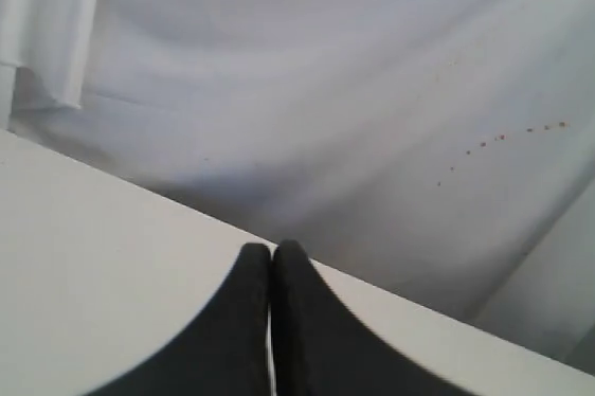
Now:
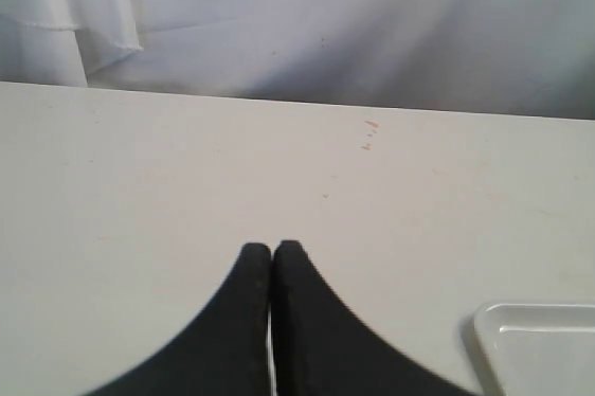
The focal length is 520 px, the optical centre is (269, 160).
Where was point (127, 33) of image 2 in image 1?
[70, 88]
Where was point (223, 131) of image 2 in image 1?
[129, 230]
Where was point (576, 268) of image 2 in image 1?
out of view
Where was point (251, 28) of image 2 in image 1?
[193, 129]
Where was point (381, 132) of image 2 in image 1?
hidden
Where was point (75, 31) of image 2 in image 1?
[18, 69]
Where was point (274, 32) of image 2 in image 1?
[214, 141]
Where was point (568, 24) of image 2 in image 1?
[465, 230]
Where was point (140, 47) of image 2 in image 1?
[78, 105]
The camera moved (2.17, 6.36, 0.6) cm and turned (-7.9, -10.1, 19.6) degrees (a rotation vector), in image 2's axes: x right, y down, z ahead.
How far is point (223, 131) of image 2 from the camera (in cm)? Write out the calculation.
In image 1: (129, 230)
Lens distortion: small
Without the rotation = (129, 230) rotated by (7.9, 10.1, -19.6) degrees = (242, 184)
Shift in y = 184 - 131 = 53 px
Pixels from centre = 184 - 160 = 24 px
Depth = (focal length · move down - pixels from centre · move ahead) / shift = (520 · 6.36 - 24 · 0.6) / 53 = (3307.2 - 14.4) / 53 = 3292.8 / 53 = 62.1 cm
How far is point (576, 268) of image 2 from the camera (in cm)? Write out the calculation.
In image 1: out of view, so can't triangulate
Estimated depth ≈ 42.4 cm
